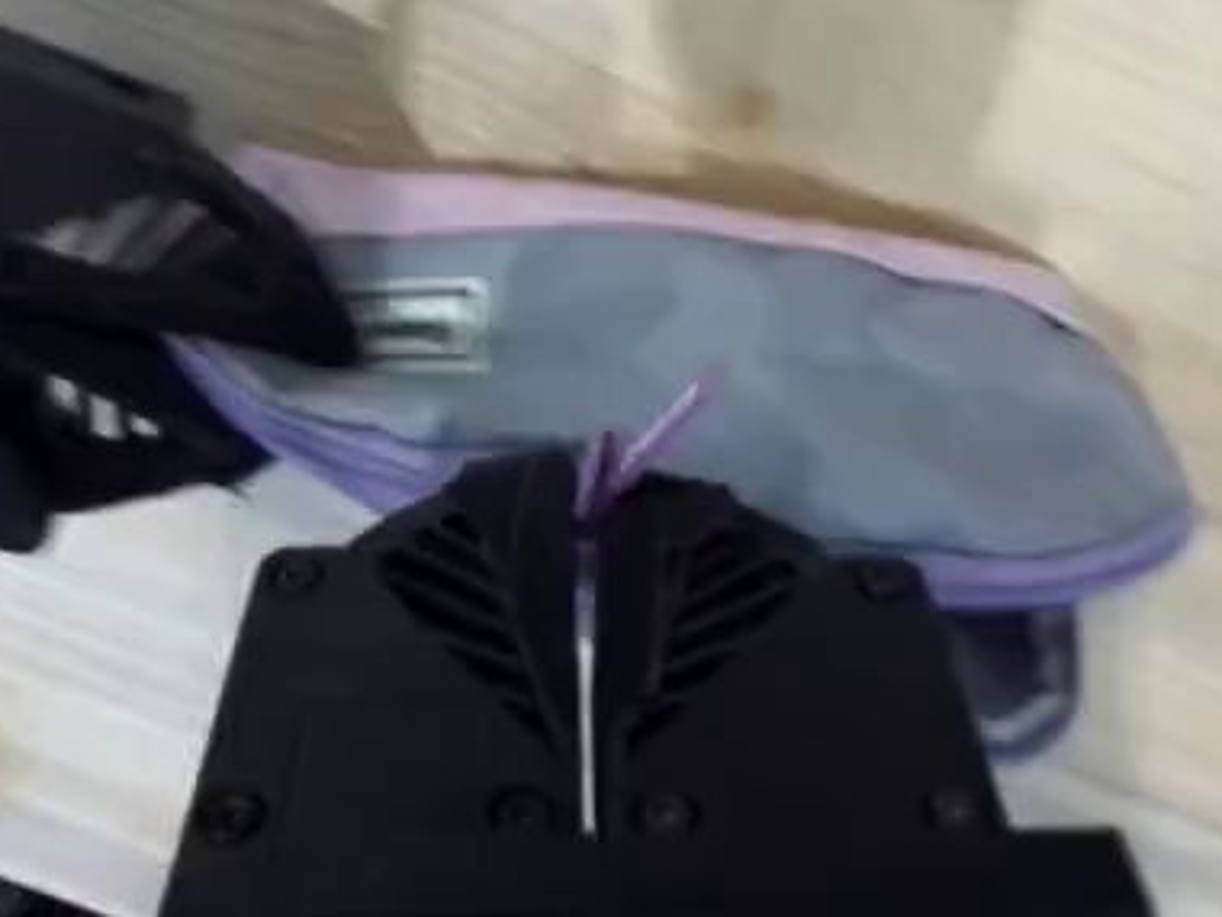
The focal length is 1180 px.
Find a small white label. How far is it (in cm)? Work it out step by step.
Position in the image: (422, 320)
Opposite edges: (358, 326), (490, 326)
Apparent span = 490 - 358 = 132 px
True span ≈ 2.8 cm
Depth = focal length × true span / apparent span = 1180 × 2.8 / 132 = 25.0 cm
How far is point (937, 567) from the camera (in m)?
0.221
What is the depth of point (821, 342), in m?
0.241
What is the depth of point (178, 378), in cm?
23.0
